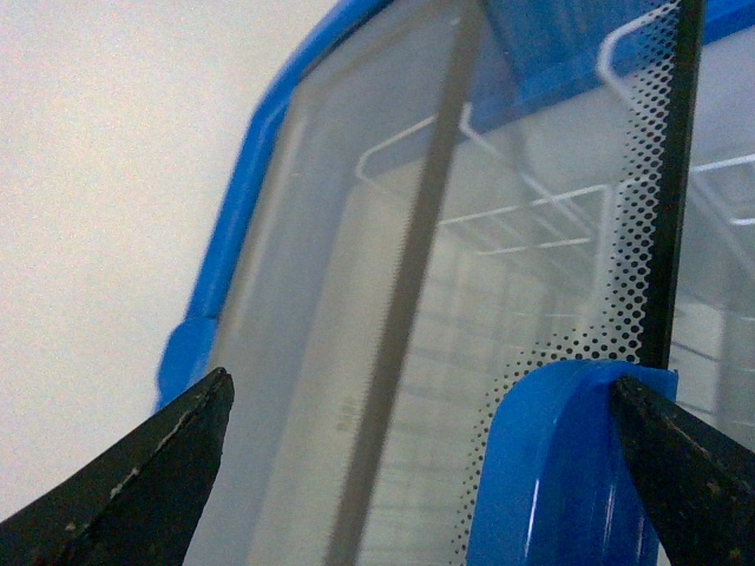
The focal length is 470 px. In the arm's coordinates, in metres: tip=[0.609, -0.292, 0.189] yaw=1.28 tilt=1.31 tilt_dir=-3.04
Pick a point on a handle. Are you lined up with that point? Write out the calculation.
Handle: pixel (565, 472)
Going straight down, the gripper lands at: (533, 422)
Offset right in the picture: about 0.019 m
Offset up in the picture: about -0.018 m
Picture right, in the arm's axes = (cos(yaw), sin(yaw)) = (cos(1.28), sin(1.28)) = (0.287, 0.958)
Picture up, in the arm's axes = (-sin(yaw), cos(yaw)) = (-0.958, 0.287)
Move = offset right * picture right + offset up * picture up = 0.019 * (0.287, 0.958) + (-0.018) * (-0.958, 0.287) = (0.023, 0.013) m
Target = tip + move = (0.609, -0.292) + (0.023, 0.013) = (0.632, -0.279) m
Length of the move = sqrt(0.023^2 + 0.013^2) = 0.026 m
Lined up (within 0.02 m)? 0.026 >= 0.02, so no
